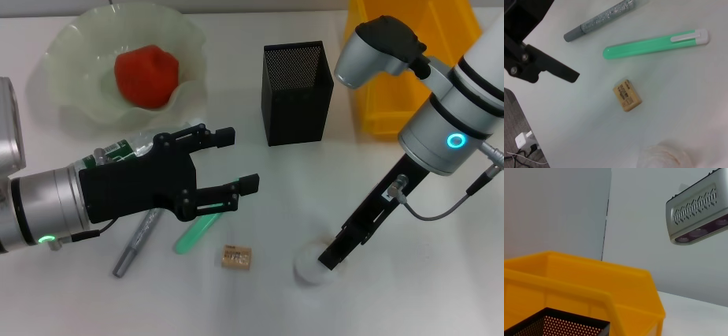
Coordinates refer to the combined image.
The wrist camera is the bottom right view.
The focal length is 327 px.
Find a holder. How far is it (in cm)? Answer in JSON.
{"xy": [556, 335], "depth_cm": 33.7}
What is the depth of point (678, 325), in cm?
61.1
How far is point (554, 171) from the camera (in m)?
0.635
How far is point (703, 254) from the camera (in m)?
0.857
